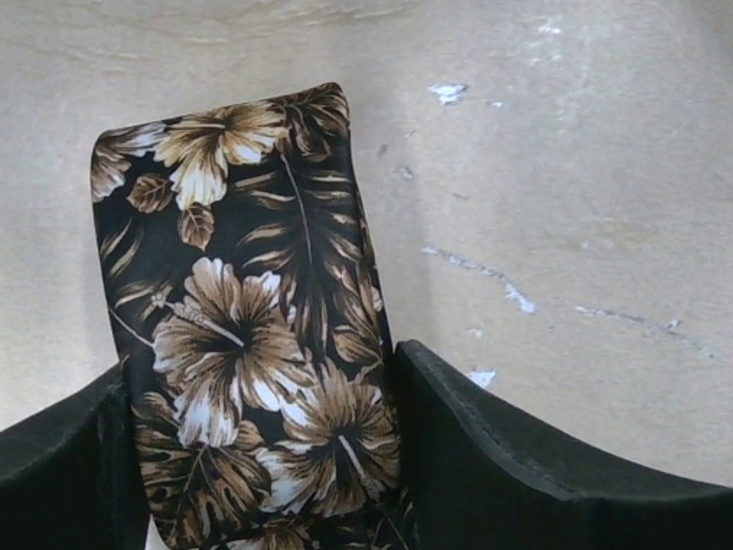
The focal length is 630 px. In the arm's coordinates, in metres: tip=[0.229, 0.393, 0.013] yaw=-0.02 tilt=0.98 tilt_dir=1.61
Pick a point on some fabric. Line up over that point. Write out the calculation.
Fabric: at (238, 267)
Going straight down, the gripper lands at: (280, 353)
Gap right in the picture ≈ -0.004 m
Gap up in the picture ≈ 0.016 m
Picture right, in the arm's axes = (cos(yaw), sin(yaw)) = (cos(-0.02), sin(-0.02)) = (1.000, -0.020)
Picture up, in the arm's axes = (-sin(yaw), cos(yaw)) = (0.020, 1.000)
Move = gap right × picture right + gap up × picture up = -0.004 × (1.000, -0.020) + 0.016 × (0.020, 1.000) = (-0.004, 0.016) m
Target = tip + move = (0.229, 0.393) + (-0.004, 0.016) = (0.225, 0.409) m
Distance to move = √((-0.004)² + 0.016²) = 0.016 m
Lined up already (within 0.02 m)? 0.016 < 0.02, so yes
